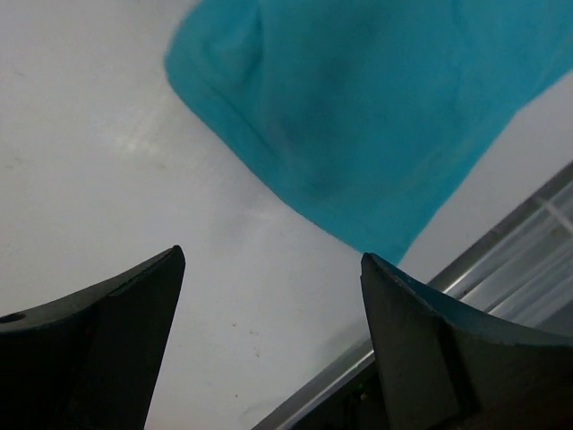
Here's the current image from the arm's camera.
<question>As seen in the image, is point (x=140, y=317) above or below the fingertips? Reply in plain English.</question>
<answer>Point (x=140, y=317) appears below the fingertips in the image.</answer>
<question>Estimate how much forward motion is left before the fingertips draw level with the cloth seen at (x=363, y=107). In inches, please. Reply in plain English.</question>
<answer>Along the gripper's pointing direction, the cloth seen at (x=363, y=107) lies ahead of the fingertips by 4.0 in.</answer>
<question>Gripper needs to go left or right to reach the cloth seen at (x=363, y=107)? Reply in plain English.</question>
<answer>Compared with the jaws, the cloth seen at (x=363, y=107) is off to the right.</answer>
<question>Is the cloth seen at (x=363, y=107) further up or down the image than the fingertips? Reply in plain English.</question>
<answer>The cloth seen at (x=363, y=107) is further up in the image.</answer>
